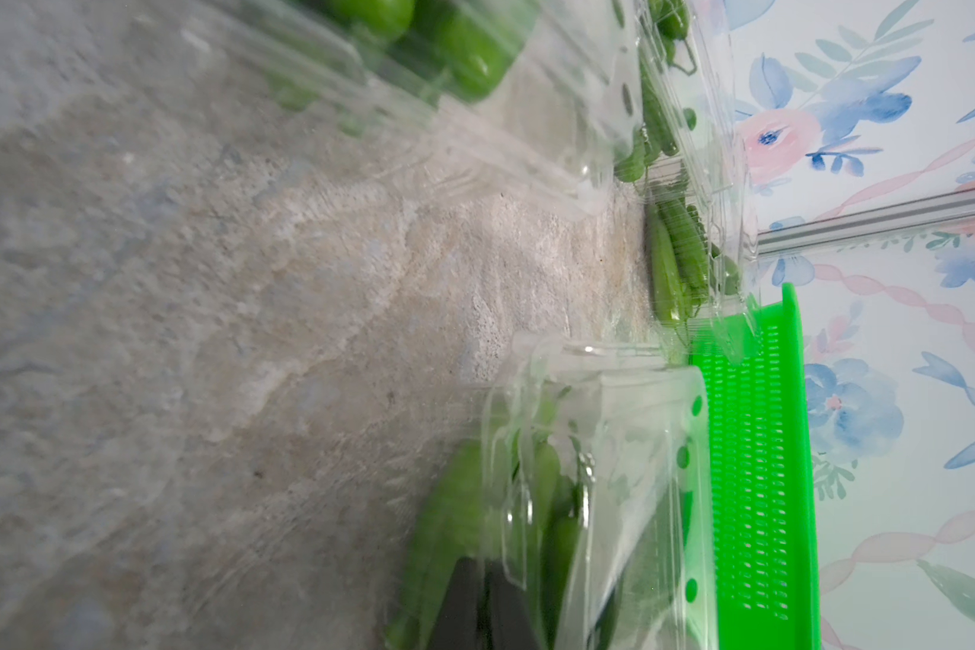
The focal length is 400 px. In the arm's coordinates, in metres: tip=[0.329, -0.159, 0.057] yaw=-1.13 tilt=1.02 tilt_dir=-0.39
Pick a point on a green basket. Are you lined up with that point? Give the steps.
Green basket: at (759, 417)
Spot straight below the gripper: (374, 535)
Gap right in the image ≈ 0.372 m
Gap up in the image ≈ 0.026 m
Image right, in the arm's axes = (cos(yaw), sin(yaw)) = (cos(-1.13), sin(-1.13)) = (0.427, -0.904)
Image up, in the arm's axes = (-sin(yaw), cos(yaw)) = (0.904, 0.427)
Move = gap right * image right + gap up * image up = 0.372 * (0.427, -0.904) + 0.026 * (0.904, 0.427) = (0.182, -0.325) m
New position = tip + move = (0.329, -0.159) + (0.182, -0.325) = (0.511, -0.484) m
Distance to move = sqrt(0.182^2 + (-0.325)^2) = 0.372 m
Lined up (within 0.02 m)? 0.372 >= 0.02, so no
